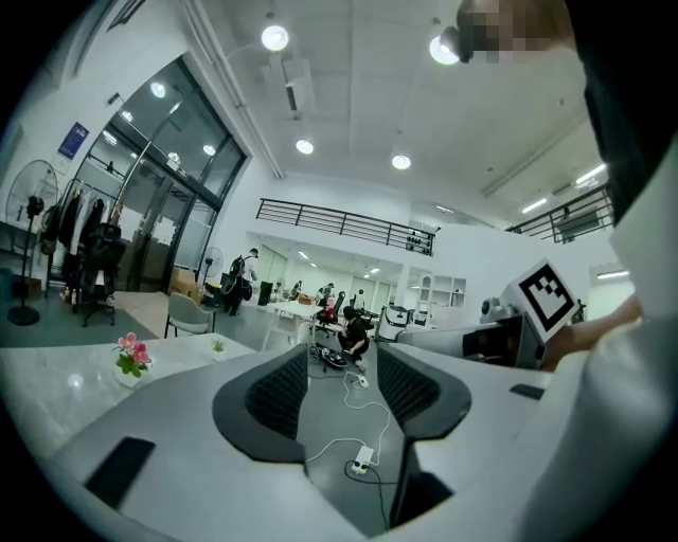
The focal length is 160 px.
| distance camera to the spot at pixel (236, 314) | 3.4 metres |
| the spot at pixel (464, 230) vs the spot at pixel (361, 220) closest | The spot at pixel (464, 230) |
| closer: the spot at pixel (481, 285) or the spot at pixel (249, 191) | The spot at pixel (481, 285) |
